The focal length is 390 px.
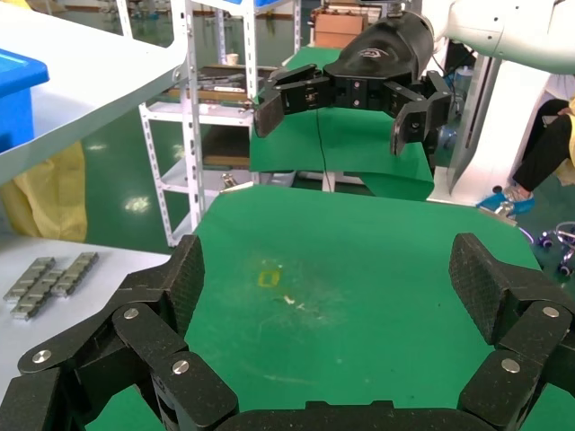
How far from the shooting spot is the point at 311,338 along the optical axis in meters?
0.50

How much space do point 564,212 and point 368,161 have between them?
1.65 m

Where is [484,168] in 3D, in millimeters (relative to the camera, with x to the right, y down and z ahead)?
(962, -230, 1875)

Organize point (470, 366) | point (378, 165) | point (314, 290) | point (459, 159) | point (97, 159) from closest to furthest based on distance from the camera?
1. point (470, 366)
2. point (314, 290)
3. point (378, 165)
4. point (459, 159)
5. point (97, 159)

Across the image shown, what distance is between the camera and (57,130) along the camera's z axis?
1.226 feet

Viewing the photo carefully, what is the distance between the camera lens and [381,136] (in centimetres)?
132.4

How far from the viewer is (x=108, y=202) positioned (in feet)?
7.20

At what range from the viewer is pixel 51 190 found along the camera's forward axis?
32.48 inches

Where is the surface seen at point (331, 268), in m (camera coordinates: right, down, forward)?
(0.070, 0.084, 0.622)

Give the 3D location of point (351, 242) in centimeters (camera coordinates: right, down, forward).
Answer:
(11.2, 4.8, 67.8)

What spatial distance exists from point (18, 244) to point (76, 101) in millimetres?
534

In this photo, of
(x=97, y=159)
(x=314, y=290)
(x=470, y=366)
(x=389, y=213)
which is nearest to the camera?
(x=470, y=366)

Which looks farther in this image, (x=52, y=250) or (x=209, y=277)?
(x=52, y=250)

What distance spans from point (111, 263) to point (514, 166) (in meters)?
1.82

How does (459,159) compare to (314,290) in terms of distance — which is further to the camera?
(459,159)

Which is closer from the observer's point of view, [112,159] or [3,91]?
[3,91]

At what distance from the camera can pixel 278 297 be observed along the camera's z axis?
563 millimetres

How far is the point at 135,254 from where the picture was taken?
812 mm

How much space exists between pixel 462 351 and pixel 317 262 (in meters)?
0.25

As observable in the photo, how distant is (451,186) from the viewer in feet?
6.81

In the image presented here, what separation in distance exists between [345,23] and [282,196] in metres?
1.64

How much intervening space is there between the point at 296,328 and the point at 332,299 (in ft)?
0.25

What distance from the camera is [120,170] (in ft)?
8.17
